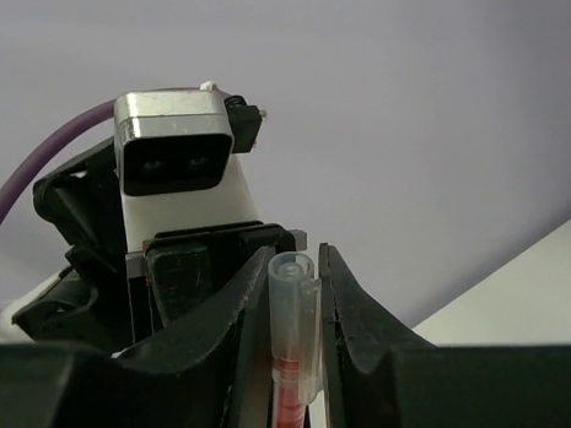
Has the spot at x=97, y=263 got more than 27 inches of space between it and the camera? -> No.
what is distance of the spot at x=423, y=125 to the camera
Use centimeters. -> 70.8 centimeters.
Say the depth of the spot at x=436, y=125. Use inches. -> 28.0 inches.
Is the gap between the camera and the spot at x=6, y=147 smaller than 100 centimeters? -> Yes.
